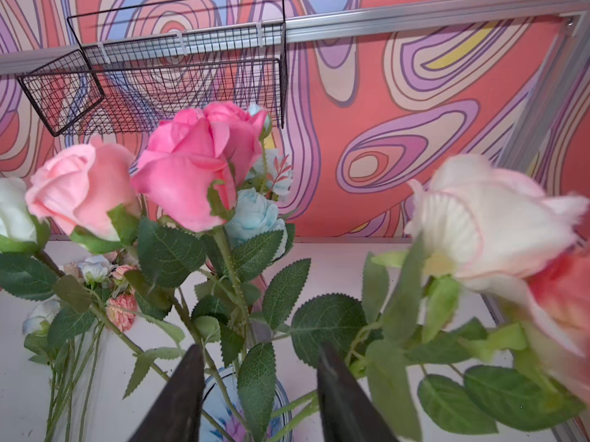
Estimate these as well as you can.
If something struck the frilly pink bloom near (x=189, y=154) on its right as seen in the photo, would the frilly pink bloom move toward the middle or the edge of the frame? The edge
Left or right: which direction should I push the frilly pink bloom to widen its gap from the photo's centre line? Left
